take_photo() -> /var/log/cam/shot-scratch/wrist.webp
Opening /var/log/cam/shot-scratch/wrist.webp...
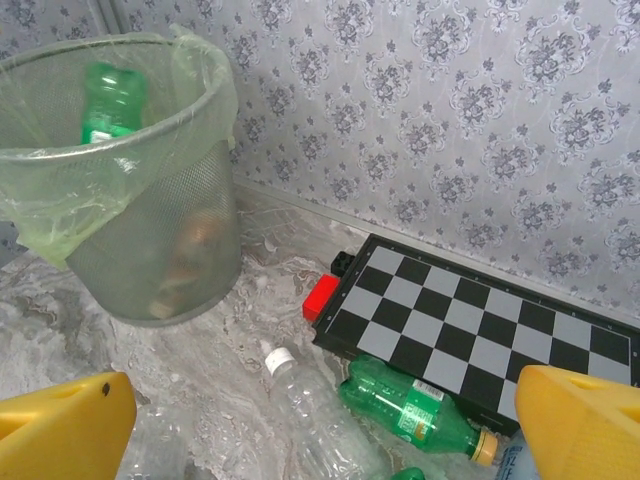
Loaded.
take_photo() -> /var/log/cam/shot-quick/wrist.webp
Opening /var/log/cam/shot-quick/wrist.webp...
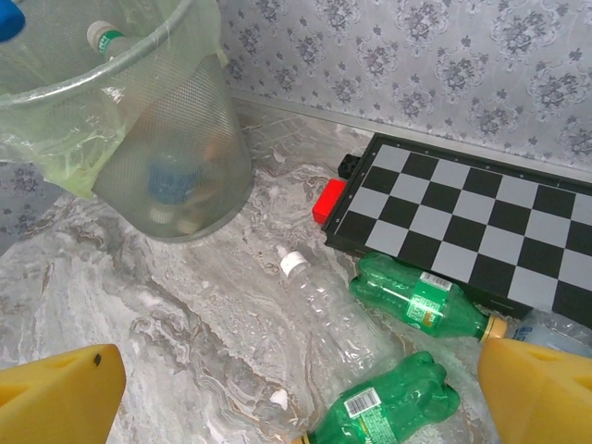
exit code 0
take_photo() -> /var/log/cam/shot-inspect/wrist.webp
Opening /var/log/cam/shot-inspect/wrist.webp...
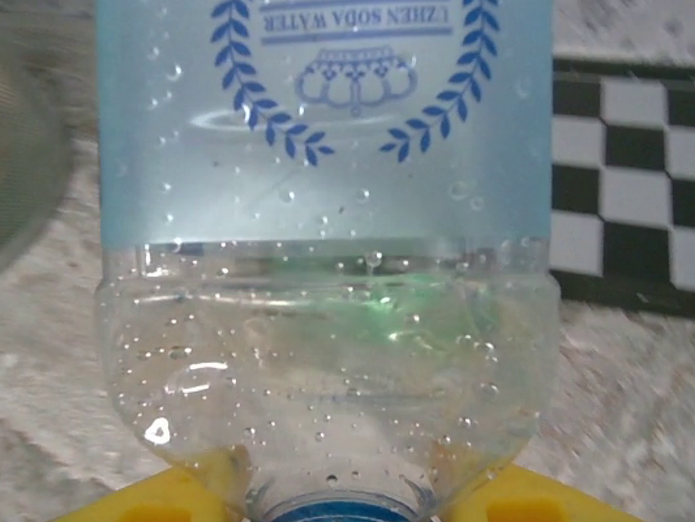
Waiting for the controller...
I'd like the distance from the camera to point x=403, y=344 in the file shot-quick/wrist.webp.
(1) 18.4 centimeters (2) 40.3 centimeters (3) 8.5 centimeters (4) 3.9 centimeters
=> 2
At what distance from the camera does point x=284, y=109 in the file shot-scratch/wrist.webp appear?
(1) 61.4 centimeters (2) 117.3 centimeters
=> 1
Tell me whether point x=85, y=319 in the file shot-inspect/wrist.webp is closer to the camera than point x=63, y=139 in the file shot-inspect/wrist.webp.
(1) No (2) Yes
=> 2
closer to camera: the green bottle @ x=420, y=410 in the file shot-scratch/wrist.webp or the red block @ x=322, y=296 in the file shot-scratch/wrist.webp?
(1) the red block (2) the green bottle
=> 2
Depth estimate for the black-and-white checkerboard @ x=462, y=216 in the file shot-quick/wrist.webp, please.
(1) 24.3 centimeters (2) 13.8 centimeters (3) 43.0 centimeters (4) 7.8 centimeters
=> 3
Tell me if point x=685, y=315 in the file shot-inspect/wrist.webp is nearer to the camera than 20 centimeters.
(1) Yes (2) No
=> 2
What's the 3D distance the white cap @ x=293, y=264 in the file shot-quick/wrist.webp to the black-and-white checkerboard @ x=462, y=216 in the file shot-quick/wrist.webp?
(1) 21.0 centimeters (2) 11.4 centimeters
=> 1
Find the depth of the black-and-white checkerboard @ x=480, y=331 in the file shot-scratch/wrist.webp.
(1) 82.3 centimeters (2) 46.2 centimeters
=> 2
